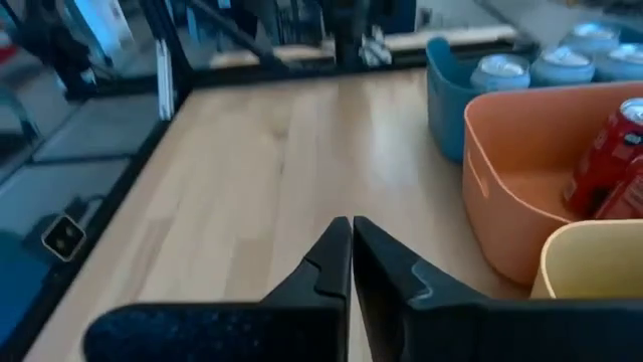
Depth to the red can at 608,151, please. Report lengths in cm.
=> 32.1 cm.
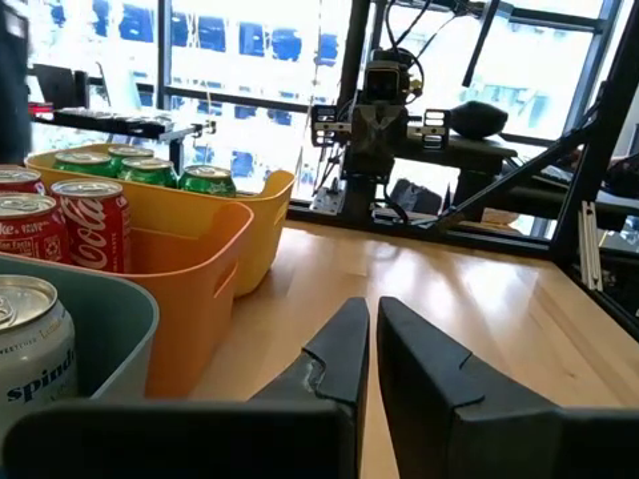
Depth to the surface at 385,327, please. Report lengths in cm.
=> 9.2 cm.
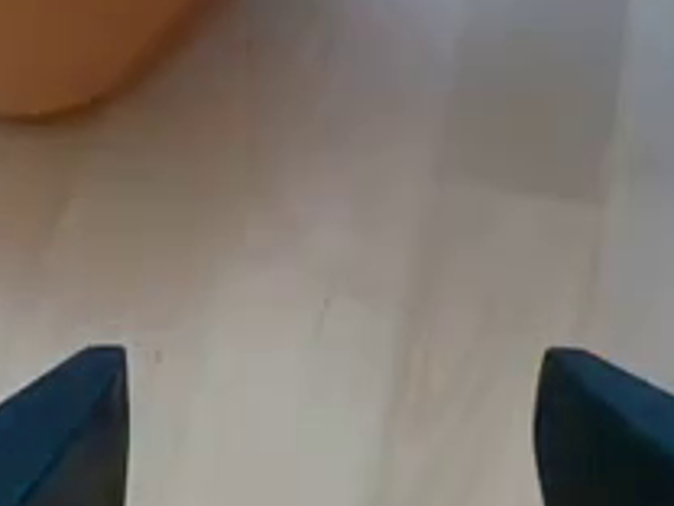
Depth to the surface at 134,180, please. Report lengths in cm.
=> 28.3 cm.
